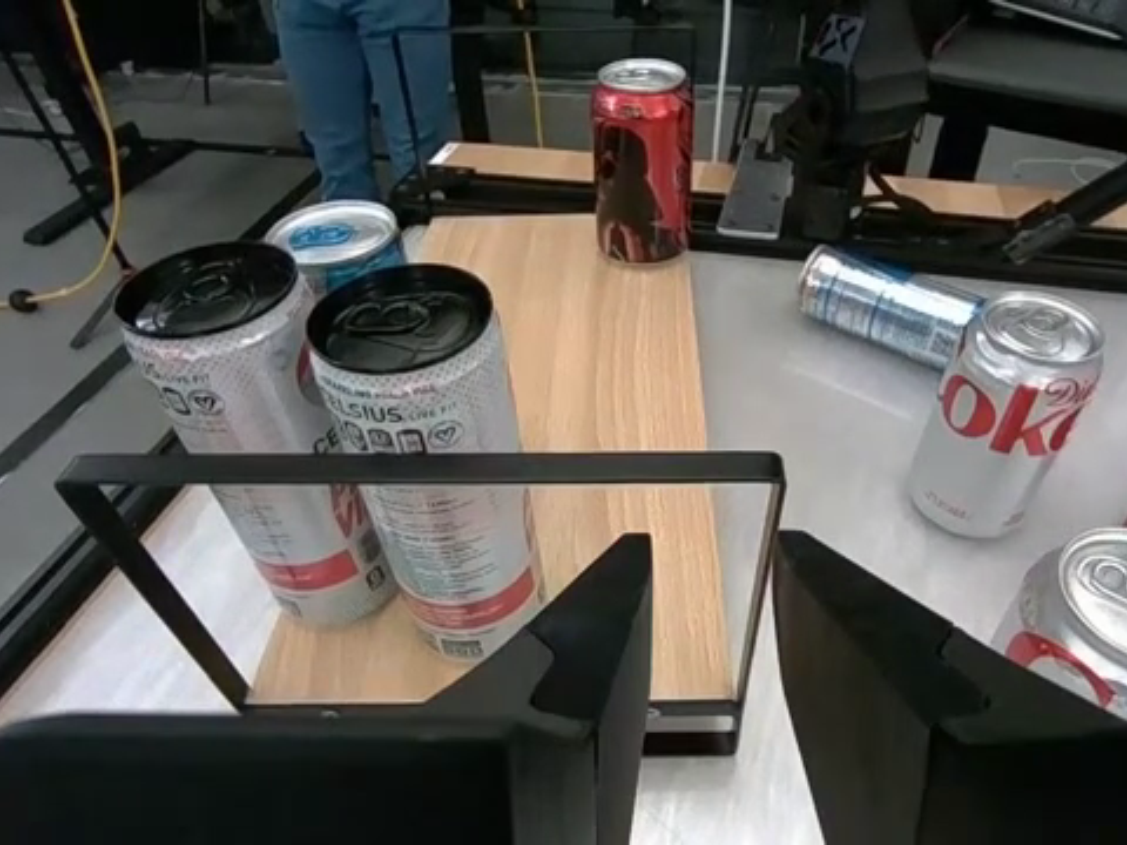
### To slide the silver Diet Coke can at x=1029, y=362 until it touches the blue can at x=339, y=235, which way, right or left, must the silver Diet Coke can at x=1029, y=362 be pushed as seen in the image?
left

### With y measured upward from the image's bottom edge, is the y of the blue can at x=339, y=235 greater than the y of the silver Diet Coke can at x=1029, y=362?
yes

### Would denying that the blue can at x=339, y=235 is to the right of the silver Diet Coke can at x=1029, y=362 be a mistake?
no

